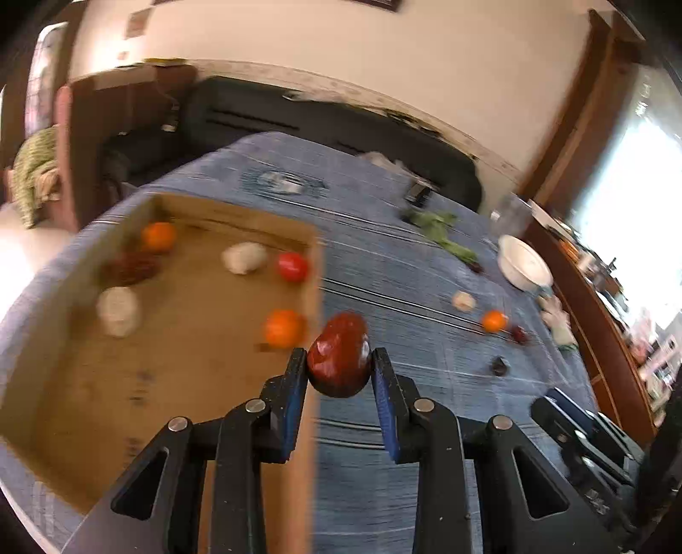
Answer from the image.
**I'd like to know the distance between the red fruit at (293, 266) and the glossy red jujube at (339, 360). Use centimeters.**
Measured in 3D, the distance from the red fruit at (293, 266) to the glossy red jujube at (339, 360) is 15 cm.

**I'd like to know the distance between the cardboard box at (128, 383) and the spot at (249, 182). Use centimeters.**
Measured in 3D, the distance from the cardboard box at (128, 383) to the spot at (249, 182) is 35 cm.

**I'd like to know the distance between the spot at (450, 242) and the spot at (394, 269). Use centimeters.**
Measured in 3D, the distance from the spot at (450, 242) to the spot at (394, 269) is 18 cm.

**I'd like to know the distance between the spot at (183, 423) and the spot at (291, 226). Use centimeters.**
Measured in 3D, the distance from the spot at (183, 423) to the spot at (291, 226) is 24 cm.

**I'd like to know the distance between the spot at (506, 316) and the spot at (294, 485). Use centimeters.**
Measured in 3D, the distance from the spot at (506, 316) to the spot at (294, 485) is 39 cm.

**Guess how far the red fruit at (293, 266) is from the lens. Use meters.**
The distance from the camera to the red fruit at (293, 266) is 0.24 m.

